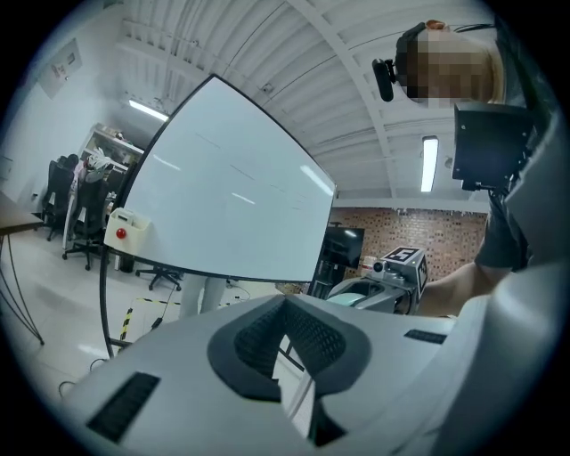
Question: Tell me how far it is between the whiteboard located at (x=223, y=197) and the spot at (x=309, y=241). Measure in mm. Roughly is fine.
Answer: Measured point to point, the whiteboard located at (x=223, y=197) and the spot at (x=309, y=241) are 803 millimeters apart.

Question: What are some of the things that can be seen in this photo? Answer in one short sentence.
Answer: There is a large white board, black office chairs, shelves, a box with a red button, a gripper and a person with a blurred face.

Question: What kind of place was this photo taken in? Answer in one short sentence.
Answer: It was taken in an indoor workspace with a white ceiling and a brick wall at the back.

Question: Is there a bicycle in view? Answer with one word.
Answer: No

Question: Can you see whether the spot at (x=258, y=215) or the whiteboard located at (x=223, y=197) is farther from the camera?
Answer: When the spot at (x=258, y=215) and the whiteboard located at (x=223, y=197) are compared by camera distance, the farther is the spot at (x=258, y=215).

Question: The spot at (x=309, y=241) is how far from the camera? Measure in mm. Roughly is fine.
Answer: Relative to the camera, the spot at (x=309, y=241) sits at a depth of 1182 millimeters.

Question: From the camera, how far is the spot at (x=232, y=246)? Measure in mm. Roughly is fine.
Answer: The spot at (x=232, y=246) has a depth from the camera of 704 millimeters.

